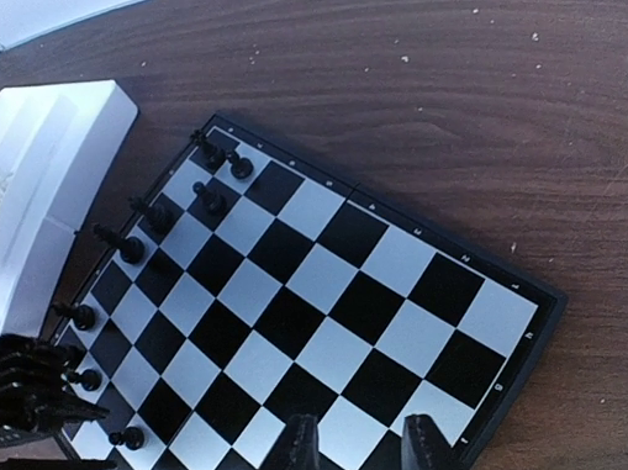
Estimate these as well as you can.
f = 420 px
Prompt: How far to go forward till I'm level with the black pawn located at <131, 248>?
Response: Roughly 0.166 m.

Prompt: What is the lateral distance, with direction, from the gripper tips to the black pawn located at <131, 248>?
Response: From here, 0.155 m left.

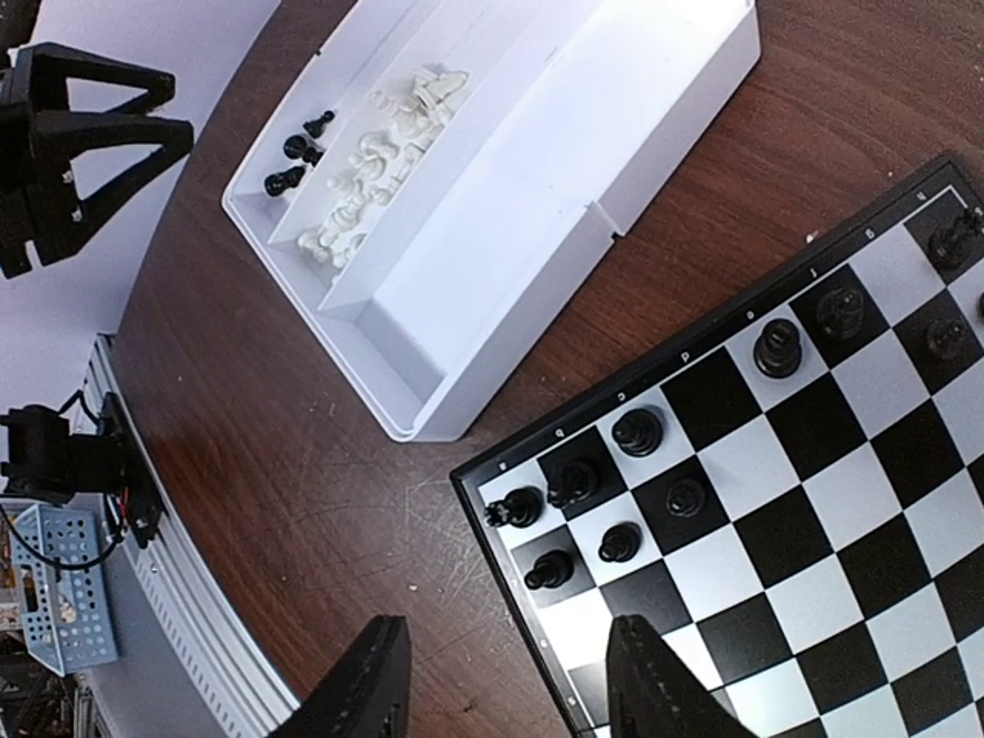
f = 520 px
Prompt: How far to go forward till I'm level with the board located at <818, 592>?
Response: Roughly 0.052 m.

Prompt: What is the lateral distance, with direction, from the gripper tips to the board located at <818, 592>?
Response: From here, 0.121 m right.

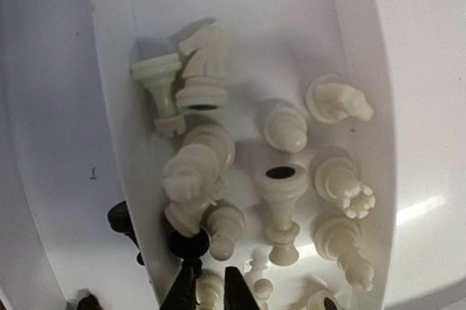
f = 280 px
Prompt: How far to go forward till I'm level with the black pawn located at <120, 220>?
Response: Roughly 0.012 m.

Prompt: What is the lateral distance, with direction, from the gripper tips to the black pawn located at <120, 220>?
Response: From here, 0.034 m left.

